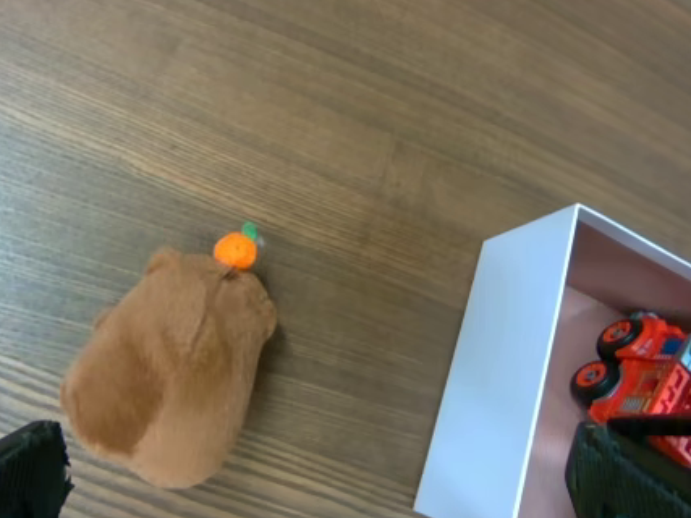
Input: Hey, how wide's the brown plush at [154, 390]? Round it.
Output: 8 centimeters
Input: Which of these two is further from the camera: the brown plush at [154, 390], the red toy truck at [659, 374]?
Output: the red toy truck
